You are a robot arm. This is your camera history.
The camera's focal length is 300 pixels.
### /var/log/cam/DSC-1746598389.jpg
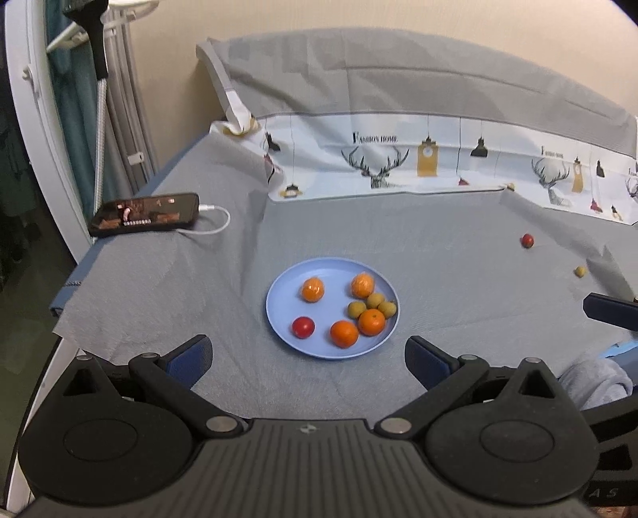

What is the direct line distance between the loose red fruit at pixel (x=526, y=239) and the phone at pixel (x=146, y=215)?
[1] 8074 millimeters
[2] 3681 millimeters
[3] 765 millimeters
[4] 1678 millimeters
3
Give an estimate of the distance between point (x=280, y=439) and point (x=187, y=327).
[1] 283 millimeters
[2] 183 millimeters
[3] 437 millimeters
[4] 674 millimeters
1
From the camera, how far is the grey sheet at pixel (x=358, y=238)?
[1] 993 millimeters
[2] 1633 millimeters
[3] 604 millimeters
3
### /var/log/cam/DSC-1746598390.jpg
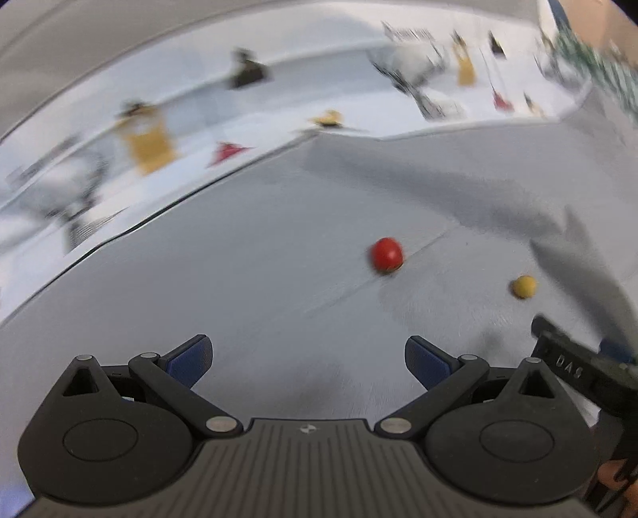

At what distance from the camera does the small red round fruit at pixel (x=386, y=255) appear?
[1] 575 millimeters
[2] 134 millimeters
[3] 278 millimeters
3
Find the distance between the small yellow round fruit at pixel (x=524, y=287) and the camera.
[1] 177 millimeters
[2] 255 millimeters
2
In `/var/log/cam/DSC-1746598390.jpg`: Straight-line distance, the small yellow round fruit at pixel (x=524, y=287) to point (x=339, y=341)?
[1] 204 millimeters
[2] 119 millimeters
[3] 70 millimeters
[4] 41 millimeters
1
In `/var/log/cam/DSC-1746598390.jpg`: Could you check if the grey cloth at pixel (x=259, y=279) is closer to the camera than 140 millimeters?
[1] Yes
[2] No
2
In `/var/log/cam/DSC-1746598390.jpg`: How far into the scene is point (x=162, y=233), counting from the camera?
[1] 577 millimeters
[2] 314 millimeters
2
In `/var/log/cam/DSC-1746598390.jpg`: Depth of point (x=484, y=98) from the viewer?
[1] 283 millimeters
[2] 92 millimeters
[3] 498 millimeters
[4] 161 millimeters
3
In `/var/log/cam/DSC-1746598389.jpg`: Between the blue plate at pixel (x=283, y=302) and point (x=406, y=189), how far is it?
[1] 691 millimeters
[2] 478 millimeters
2
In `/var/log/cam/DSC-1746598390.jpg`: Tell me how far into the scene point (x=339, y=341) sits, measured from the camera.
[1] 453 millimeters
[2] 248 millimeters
2
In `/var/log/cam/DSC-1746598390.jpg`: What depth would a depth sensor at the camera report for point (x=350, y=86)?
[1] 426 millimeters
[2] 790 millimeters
1
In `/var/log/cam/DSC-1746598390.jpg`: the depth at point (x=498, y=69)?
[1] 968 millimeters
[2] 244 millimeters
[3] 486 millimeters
3
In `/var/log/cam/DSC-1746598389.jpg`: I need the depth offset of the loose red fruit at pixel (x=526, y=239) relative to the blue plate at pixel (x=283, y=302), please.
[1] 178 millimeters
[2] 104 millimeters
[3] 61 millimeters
2
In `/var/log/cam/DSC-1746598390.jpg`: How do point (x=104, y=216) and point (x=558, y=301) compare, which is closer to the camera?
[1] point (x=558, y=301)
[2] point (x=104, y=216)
1
